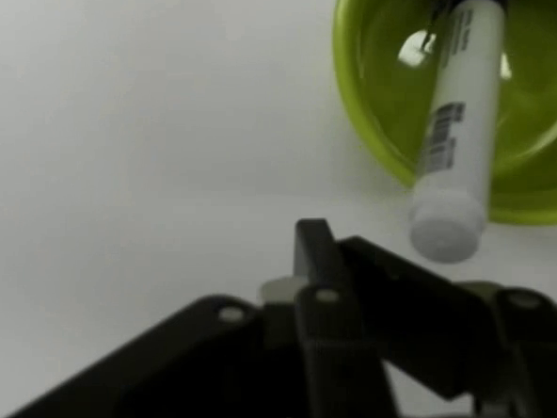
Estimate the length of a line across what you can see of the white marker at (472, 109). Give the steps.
Real size ≈ 1.4 cm
Edge pixels: (432, 105), (497, 112)
Apparent size = √((497 − 432)² + (112 − 105)²) = 65 px
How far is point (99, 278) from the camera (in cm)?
27.3
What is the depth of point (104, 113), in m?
0.269
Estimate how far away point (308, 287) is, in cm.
13.1
